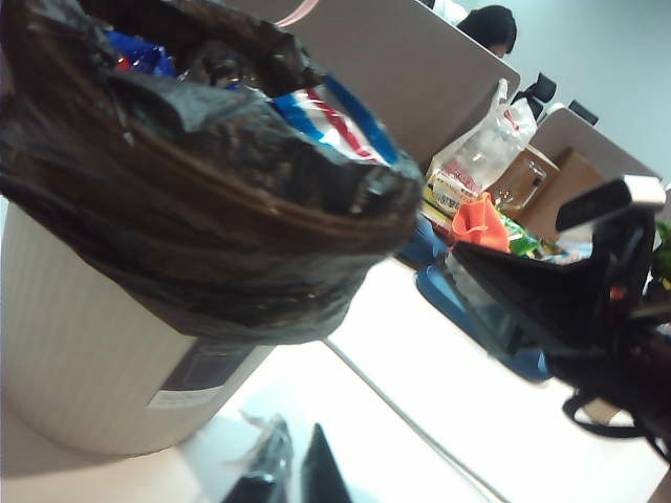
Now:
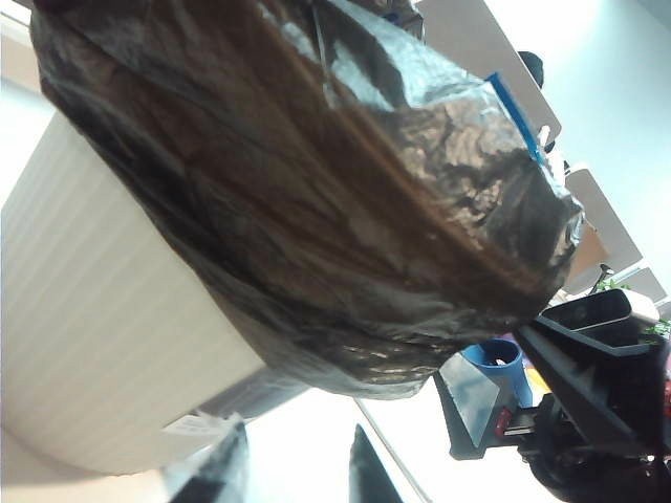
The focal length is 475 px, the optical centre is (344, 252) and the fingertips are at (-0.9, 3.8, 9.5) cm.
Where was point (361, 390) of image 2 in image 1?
[264, 337]
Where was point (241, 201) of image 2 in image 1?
[116, 221]
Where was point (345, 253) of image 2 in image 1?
[190, 238]
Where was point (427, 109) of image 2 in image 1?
[203, 130]
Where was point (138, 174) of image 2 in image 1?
[54, 220]
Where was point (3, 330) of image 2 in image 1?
[5, 348]
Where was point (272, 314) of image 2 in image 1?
[165, 293]
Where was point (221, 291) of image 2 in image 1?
[129, 287]
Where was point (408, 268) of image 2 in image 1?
[233, 238]
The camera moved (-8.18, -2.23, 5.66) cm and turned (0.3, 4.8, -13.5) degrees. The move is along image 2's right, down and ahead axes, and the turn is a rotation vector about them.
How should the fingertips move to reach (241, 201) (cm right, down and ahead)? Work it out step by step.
In image 1: (116, 221)
Lens distortion: small
With the camera's turn undone = (116, 221) rotated by (-0.3, -4.8, 13.5) degrees = (80, 163)
Disparity in x = 80 − 241 = -161 px
Pixels from centre = 80 − 344 = -264 px
Depth = (focal length × move right − pixels from centre × move ahead) / disparity = (475 × (-8.18) − (-264) × 5.66) / (-161) = (-3885.5 − (-1494.24)) / (-161) = -2391.26 / (-161) = 14.9 cm
Right of the camera = (x − centre x) × depth / focal length = (241 − 344) × 14.9 / 475 = -3.2 cm
Down from the camera = (y − centre y) × depth / focal length = (201 − 252) × 14.9 / 475 = -1.6 cm
From the fingertips = (right, down, depth) − fingertips = (-3.2, -1.6, 14.9) − (-0.9, 3.8, 9.5) = (-2.3, -5.4, 5.4) cm
Would closing now pinch that exact spot? no
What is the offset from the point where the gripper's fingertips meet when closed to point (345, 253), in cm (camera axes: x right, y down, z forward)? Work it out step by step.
In image 1: (190, 238)
Lens distortion: small
With the camera's turn undone = (190, 238) rotated by (-0.3, -4.8, 13.5) degrees = (153, 199)
Disparity in x = 153 − 345 = -192 px
Pixels from centre = 153 − 344 = -191 px
Depth = (focal length × move right − pixels from centre × move ahead) / disparity = (475 × (-8.18) − (-191) × 5.66) / (-192) = (-3885.5 − (-1081.06)) / (-192) = -2804.44 / (-192) = 14.6 cm
Right of the camera = (x − centre x) × depth / focal length = (345 − 344) × 14.6 / 475 = 0.0 cm
Down from the camera = (y − centre y) × depth / focal length = (253 − 252) × 14.6 / 475 = 0.0 cm
From the fingertips = (right, down, depth) − fingertips = (0.0, 0.0, 14.6) − (-0.9, 3.8, 9.5) = (0.9, -3.8, 5.1) cm
Would closing now pinch that exact spot? no
